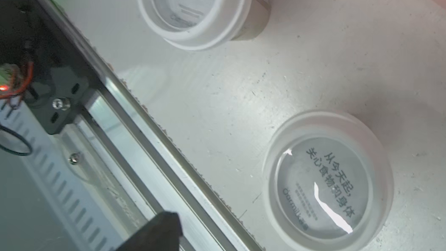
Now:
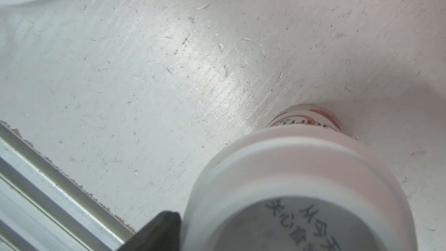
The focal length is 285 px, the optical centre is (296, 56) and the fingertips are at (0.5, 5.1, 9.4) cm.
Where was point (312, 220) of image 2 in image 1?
[331, 162]
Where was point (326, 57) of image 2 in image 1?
[351, 83]
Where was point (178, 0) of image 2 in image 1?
[261, 50]
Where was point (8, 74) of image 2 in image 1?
[165, 96]
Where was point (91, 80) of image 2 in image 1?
[209, 99]
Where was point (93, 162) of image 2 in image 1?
[205, 152]
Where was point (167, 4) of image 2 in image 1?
[254, 52]
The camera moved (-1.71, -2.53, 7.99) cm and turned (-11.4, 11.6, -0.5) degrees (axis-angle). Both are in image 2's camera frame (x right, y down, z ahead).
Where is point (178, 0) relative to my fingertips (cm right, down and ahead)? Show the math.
Same point in image 1: (261, 50)
Lens distortion: small, but non-square pixels can throw off triangulation
Depth ~ 14.1 cm
Right of the camera ~ -5.9 cm
Down from the camera ~ -2.6 cm
From the fingertips = (right, down, depth) - fingertips = (-5.9, -2.6, 14.1) - (0.5, 5.1, 9.4) = (-6.4, -7.7, 4.7) cm
If I closed now, would that point be between the fingertips? no
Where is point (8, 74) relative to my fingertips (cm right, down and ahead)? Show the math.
Same point in image 1: (165, 96)
Lens distortion: small
Without the rotation = (165, 96) rotated by (11.4, -11.6, 0.5) degrees = (88, 39)
Disparity in x = 88 - 8 = 80 px
Pixels from centre = 88 - 296 = -208 px
Depth = (focal length * move right - pixels from centre * move ahead) / disparity = (285 * (-1.71) - (-208) * 7.99) / 80 = (-487.35 - (-1661.92)) / 80 = 1174.57 / 80 = 14.7 cm
Right of the camera = (x - centre x) * depth / focal length = (8 - 296) * 14.7 / 285 = -14.9 cm
Down from the camera = (y - centre y) * depth / focal length = (74 - 56) * 14.7 / 285 = 0.9 cm
From the fingertips = (right, down, depth) - fingertips = (-14.9, 0.9, 14.7) - (0.5, 5.1, 9.4) = (-15.4, -4.2, 5.3) cm
If I closed now, would that point be between the fingertips? no
